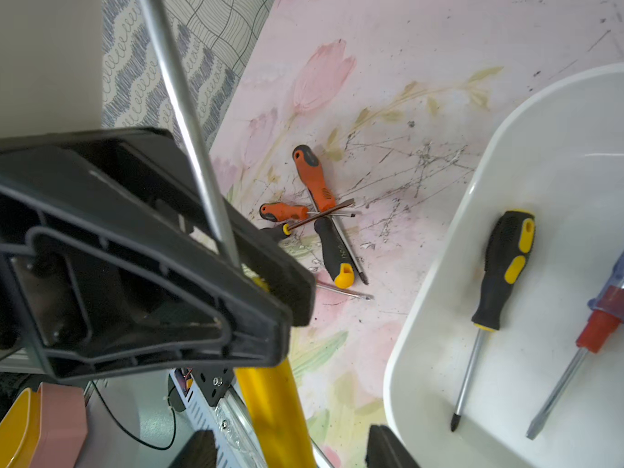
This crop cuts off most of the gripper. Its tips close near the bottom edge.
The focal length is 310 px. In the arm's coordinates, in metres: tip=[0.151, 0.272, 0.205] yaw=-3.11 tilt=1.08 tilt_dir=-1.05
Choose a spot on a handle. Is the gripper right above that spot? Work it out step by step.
Handle: pixel (276, 419)
Going straight down, the gripper lands at: (289, 443)
Gap right in the image ≈ 0.000 m
Gap up in the image ≈ 0.006 m
Image right, in the arm's axes = (cos(yaw), sin(yaw)) = (cos(-3.11), sin(-3.11)) = (-1.000, -0.032)
Image up, in the arm's axes = (-sin(yaw), cos(yaw)) = (0.032, -1.000)
Move = gap right × image right + gap up × image up = 0.000 × (-1.000, -0.032) + 0.006 × (0.032, -1.000) = (0.000, -0.006) m
New position = tip + move = (0.151, 0.272) + (0.000, -0.006) = (0.151, 0.266) m
Length of the move = √(0.000² + (-0.006)²) = 0.006 m
Lined up (within 0.02 m)? 0.006 < 0.02, so yes
